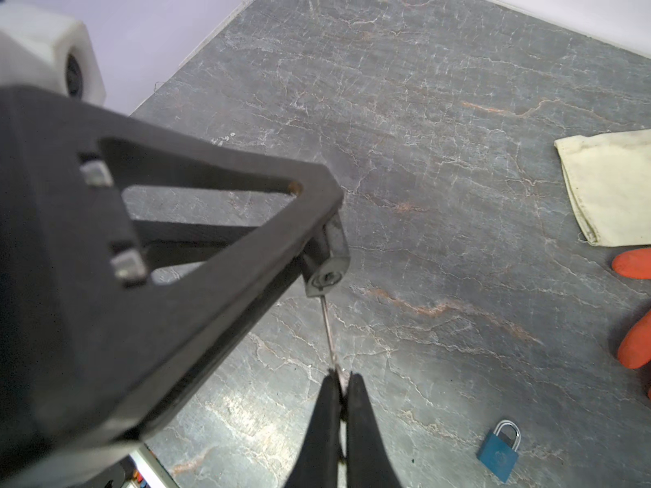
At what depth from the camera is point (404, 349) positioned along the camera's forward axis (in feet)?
0.897

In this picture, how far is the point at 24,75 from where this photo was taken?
0.297 ft

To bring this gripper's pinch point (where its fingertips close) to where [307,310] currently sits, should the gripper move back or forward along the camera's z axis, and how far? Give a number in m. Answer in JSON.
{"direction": "forward", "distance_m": 0.203}

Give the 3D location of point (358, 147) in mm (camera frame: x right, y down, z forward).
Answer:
(44, -120, 355)

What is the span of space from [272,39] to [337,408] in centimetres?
51.7

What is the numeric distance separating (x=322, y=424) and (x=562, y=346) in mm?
297

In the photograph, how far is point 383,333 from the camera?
0.281 metres

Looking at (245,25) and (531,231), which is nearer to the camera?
(531,231)

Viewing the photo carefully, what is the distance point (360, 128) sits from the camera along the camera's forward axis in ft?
1.194

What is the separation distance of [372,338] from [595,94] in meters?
0.412

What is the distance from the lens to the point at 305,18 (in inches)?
17.63

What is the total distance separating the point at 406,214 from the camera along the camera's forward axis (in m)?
0.317

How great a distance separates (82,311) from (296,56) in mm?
474

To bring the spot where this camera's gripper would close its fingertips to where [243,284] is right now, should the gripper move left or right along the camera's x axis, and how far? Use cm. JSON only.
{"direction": "left", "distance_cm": 2.2}

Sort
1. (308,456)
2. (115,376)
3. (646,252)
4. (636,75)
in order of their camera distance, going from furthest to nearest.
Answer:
1. (636,75)
2. (646,252)
3. (308,456)
4. (115,376)

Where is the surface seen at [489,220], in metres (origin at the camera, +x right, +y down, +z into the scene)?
(0.187, -0.026, 0.301)

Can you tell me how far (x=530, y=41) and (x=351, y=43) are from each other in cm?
26.1

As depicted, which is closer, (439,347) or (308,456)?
(308,456)

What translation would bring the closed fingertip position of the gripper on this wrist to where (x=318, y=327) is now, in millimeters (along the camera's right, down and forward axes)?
(-10, 35, 196)

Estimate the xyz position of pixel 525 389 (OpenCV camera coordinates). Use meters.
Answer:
(0.186, 0.127, 0.248)

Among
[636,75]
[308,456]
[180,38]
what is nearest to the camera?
[308,456]

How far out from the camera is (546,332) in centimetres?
26.0

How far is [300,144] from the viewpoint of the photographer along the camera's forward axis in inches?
14.50

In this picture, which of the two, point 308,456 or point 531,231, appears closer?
point 308,456

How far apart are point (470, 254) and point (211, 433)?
313mm

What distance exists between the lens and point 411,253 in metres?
0.302

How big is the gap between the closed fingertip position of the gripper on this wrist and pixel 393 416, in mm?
201
